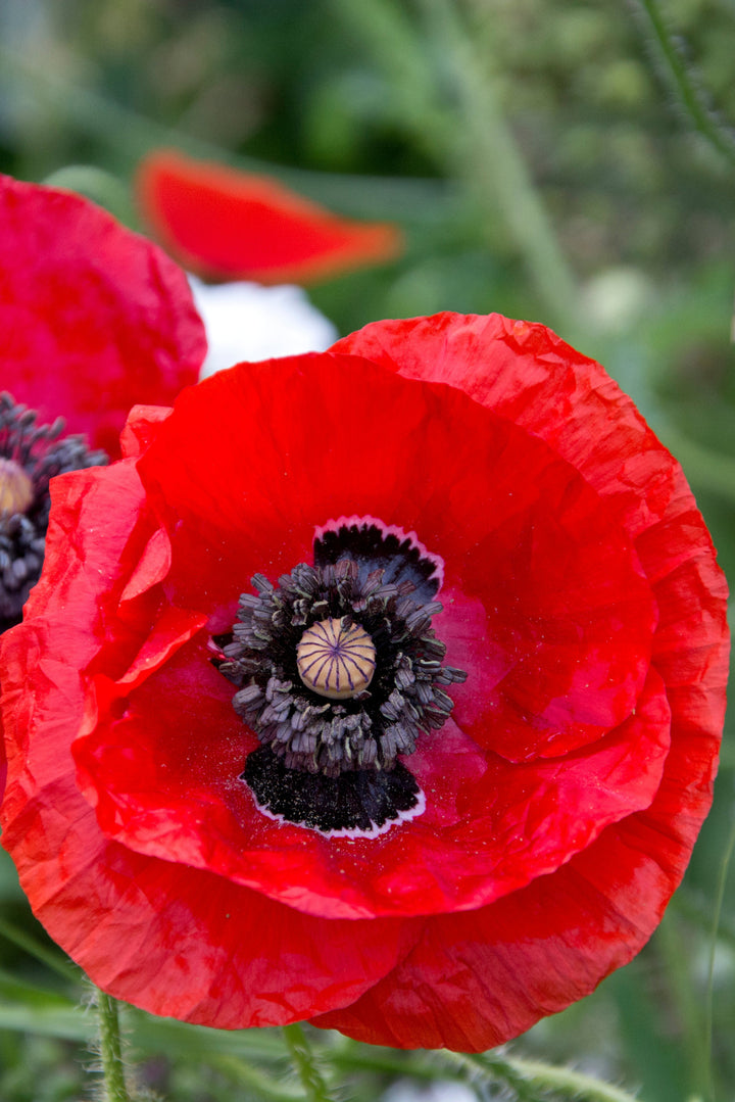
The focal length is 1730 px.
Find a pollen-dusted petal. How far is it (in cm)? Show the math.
Position in the image: (356, 873)
Edges: (83, 784), (642, 807)
Size in the image = √((642 - 83)² + (807 - 784)²) = 559 px
Real size ≈ 5.4 cm
Depth = focal length · real size / size in the image = 1730 · 5.4 / 559 = 16.7 cm
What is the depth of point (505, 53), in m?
0.35
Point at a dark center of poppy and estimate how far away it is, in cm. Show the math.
Position in the image: (341, 681)
Edges: (321, 831), (360, 520)
Size in the image = √((360 - 321)² + (831 - 520)²) = 313 px
Real size ≈ 3.3 cm
Depth = focal length · real size / size in the image = 1730 · 3.3 / 313 = 18.2 cm
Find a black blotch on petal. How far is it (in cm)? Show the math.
Position in the image: (330, 795)
Edges: (241, 777), (415, 806)
Size in the image = √((415 - 241)² + (806 - 777)²) = 176 px
Real size ≈ 1.9 cm
Depth = focal length · real size / size in the image = 1730 · 1.9 / 176 = 18.7 cm
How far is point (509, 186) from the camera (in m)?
0.33
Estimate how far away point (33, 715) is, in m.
0.16
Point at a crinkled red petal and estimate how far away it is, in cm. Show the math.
Position in the image: (467, 783)
Edges: (140, 466), (621, 814)
Size in the image = √((621 - 140)² + (814 - 466)²) = 594 px
Real size ≈ 5.9 cm
Depth = focal length · real size / size in the image = 1730 · 5.9 / 594 = 17.2 cm
